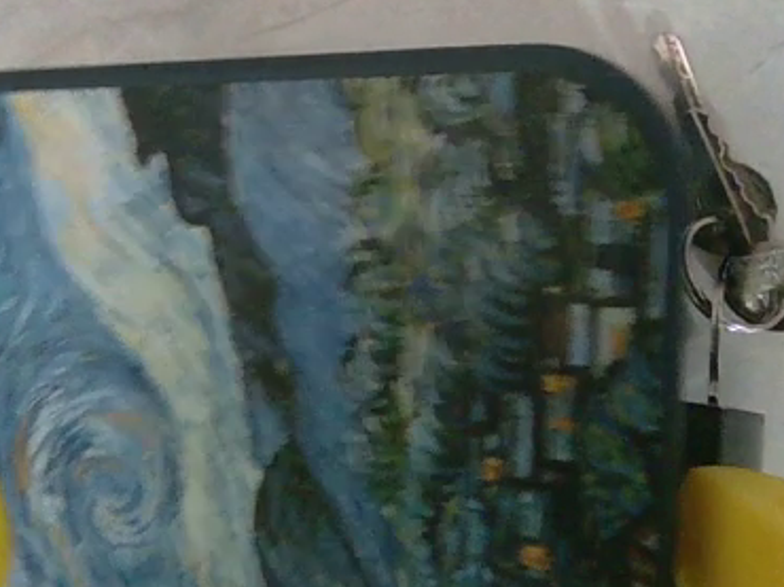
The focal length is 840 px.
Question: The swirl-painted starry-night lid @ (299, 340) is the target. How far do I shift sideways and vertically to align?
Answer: left 0.5 centimeters; up 1.7 centimeters

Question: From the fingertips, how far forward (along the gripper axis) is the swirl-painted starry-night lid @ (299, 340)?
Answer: 1.0 centimeters

